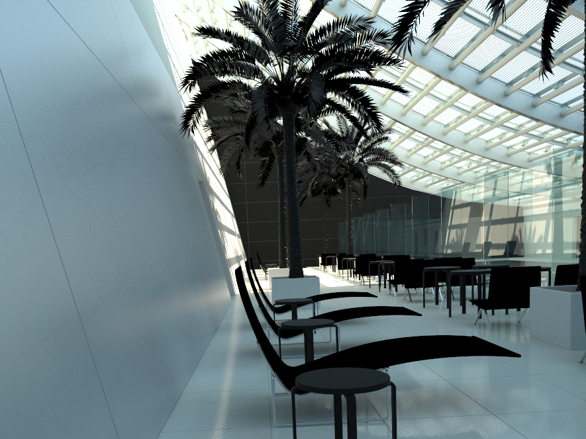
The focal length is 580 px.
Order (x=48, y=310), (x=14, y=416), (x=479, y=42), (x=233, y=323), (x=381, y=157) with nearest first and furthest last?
1. (x=14, y=416)
2. (x=48, y=310)
3. (x=233, y=323)
4. (x=479, y=42)
5. (x=381, y=157)

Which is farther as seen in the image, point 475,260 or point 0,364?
point 475,260

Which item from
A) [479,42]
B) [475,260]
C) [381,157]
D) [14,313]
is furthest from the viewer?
[381,157]

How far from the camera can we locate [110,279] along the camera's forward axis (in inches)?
155

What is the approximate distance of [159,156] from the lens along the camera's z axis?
8563 mm

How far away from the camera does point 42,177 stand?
10.6 feet

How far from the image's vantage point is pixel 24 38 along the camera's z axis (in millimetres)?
3745

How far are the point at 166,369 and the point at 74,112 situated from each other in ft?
7.01

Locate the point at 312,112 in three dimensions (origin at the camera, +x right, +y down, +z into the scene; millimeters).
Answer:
(354, -1902, 10939)

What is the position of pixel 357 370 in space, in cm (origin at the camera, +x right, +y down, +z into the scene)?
(40, 93, 347)

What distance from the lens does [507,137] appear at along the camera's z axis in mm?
23002

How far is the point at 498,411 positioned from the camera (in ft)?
13.7

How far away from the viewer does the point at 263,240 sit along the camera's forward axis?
3715 centimetres

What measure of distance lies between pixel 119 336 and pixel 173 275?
294 cm

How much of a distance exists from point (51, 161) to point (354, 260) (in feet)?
58.7

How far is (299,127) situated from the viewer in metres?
14.9

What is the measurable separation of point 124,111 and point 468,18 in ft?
39.5

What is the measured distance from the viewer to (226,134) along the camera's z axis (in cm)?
1748

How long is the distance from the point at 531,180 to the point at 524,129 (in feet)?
36.9

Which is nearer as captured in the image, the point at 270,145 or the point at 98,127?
the point at 98,127

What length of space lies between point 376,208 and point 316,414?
33.8m

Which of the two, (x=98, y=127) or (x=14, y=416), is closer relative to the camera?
(x=14, y=416)

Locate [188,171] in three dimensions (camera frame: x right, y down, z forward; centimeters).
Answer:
(-222, -99, 1255)
